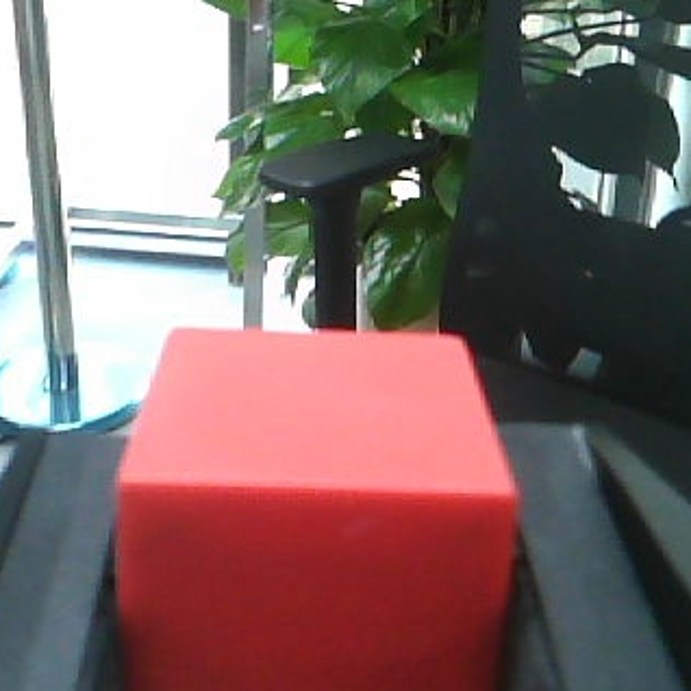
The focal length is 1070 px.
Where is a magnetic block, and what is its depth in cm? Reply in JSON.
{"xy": [313, 548], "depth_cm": 8.2}
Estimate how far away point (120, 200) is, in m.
2.690
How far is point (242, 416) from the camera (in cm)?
8.9
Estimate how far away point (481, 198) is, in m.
1.264
